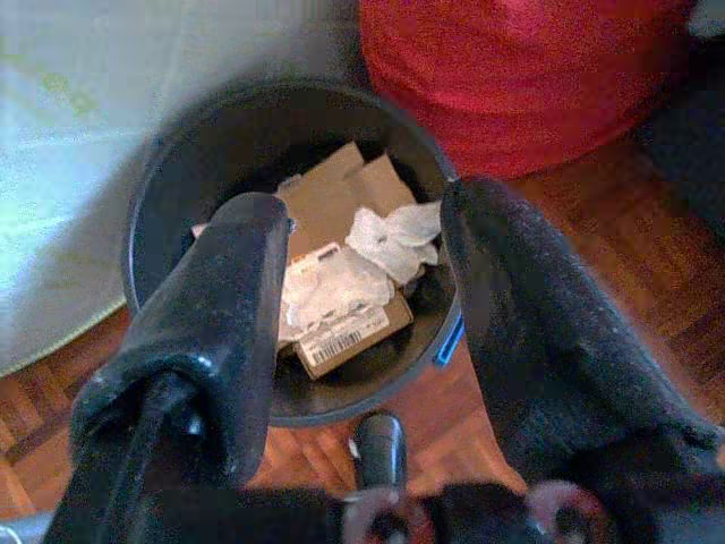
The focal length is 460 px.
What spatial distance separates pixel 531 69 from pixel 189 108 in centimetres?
29.2

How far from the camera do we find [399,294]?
19.24 inches

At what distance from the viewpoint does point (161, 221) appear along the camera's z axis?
0.42 m

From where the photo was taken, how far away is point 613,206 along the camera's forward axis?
26.34 inches

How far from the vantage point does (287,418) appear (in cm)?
37.4

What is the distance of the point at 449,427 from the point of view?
0.61 m

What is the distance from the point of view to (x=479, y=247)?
0.254ft

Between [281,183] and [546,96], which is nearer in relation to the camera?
[546,96]

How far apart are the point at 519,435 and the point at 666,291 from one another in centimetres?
71.1

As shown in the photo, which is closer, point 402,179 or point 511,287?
point 511,287

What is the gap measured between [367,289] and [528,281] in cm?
42.6

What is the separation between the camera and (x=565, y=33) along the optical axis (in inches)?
13.09

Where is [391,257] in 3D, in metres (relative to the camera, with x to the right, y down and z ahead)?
(0.030, -0.009, 0.467)

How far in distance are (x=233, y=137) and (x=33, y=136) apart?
0.530 feet

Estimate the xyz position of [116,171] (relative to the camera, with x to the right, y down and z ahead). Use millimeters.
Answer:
(-220, -84, 407)

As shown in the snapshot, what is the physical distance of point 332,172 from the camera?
1.588 feet

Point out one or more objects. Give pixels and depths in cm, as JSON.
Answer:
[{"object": "round black bin", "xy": [171, 171], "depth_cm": 40.6}]

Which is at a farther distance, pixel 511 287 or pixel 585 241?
pixel 585 241
